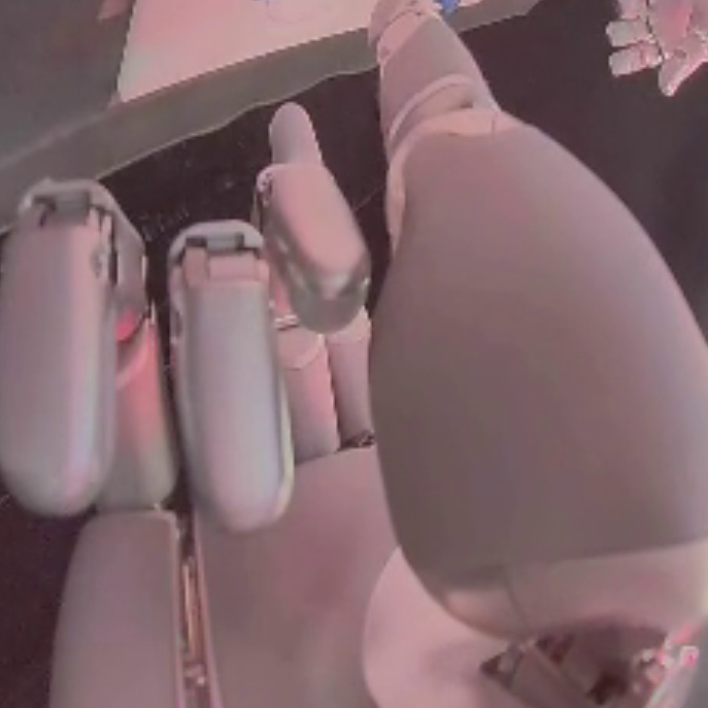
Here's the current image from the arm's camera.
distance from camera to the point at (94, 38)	114 millimeters.
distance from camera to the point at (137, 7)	112 millimeters.
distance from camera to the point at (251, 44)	190 millimeters.
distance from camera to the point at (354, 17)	236 millimeters.
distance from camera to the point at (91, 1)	98 millimeters.
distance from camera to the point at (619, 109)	886 millimeters.
